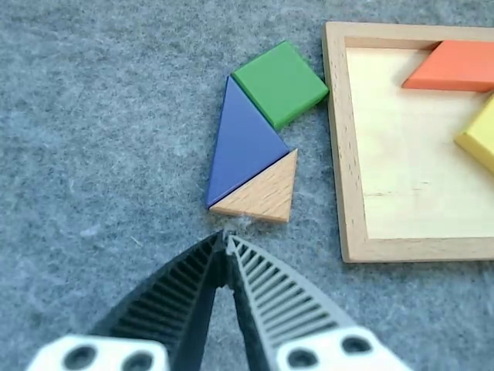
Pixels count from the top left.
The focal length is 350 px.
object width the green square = 3.2 centimeters.
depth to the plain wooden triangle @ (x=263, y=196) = 14.5 centimeters.
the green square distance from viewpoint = 16.0 centimeters.
